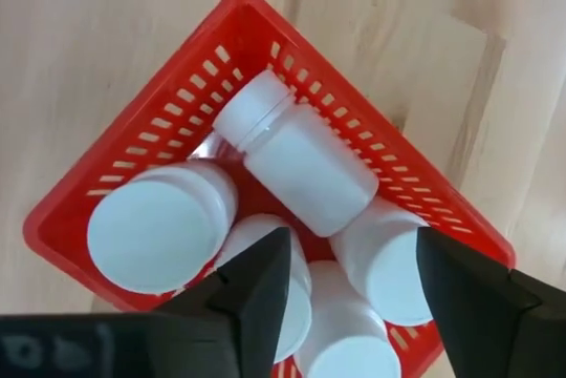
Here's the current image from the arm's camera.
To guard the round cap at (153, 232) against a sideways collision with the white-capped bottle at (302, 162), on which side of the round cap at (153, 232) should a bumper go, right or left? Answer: Right
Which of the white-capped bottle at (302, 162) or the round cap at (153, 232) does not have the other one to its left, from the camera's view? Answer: The round cap
